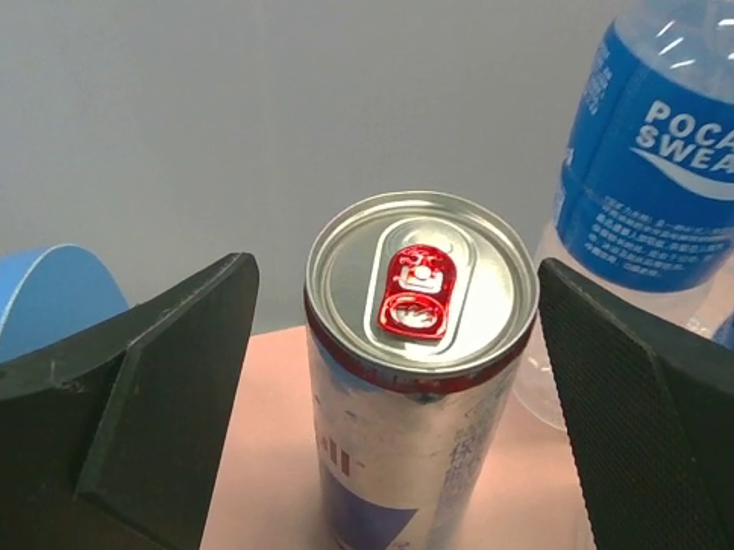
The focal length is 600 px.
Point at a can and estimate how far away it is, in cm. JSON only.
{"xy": [420, 282], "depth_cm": 12.9}
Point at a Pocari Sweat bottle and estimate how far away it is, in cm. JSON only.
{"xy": [710, 85], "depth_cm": 14.1}
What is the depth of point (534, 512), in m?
0.222
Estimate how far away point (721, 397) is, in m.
0.065
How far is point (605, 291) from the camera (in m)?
0.116
